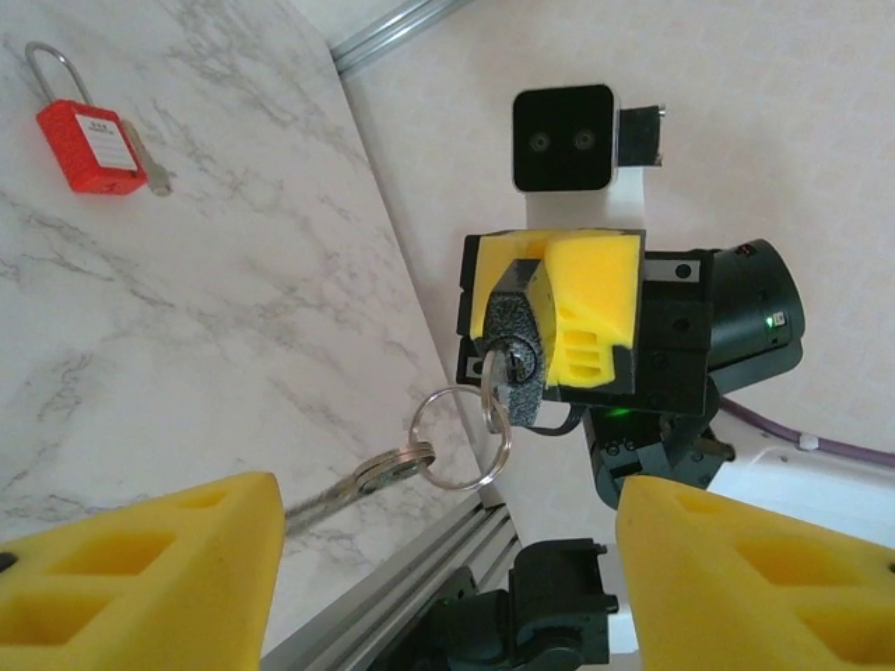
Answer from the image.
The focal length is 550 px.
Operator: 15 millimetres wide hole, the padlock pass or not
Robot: no
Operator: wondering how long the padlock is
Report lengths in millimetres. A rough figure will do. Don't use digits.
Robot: ninety-nine millimetres
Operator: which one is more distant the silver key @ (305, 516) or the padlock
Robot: the silver key
